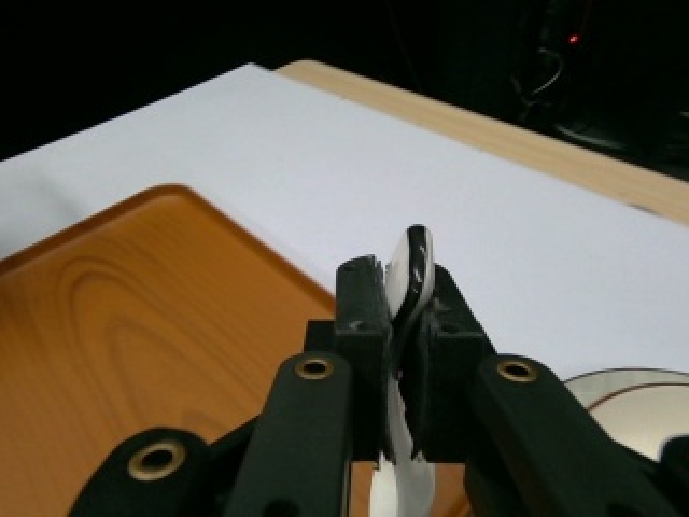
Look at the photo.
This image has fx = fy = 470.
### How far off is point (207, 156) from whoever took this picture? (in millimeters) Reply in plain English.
The distance from the camera to point (207, 156) is 508 mm.

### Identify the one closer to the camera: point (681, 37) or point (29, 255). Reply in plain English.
The nearer to the camera, of point (681, 37) and point (29, 255), is point (29, 255).

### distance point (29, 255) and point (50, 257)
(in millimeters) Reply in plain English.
The distance from point (29, 255) to point (50, 257) is 17 mm.

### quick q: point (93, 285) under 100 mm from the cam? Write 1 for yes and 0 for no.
0

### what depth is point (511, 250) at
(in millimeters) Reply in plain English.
The z-distance from the camera to point (511, 250) is 358 mm.

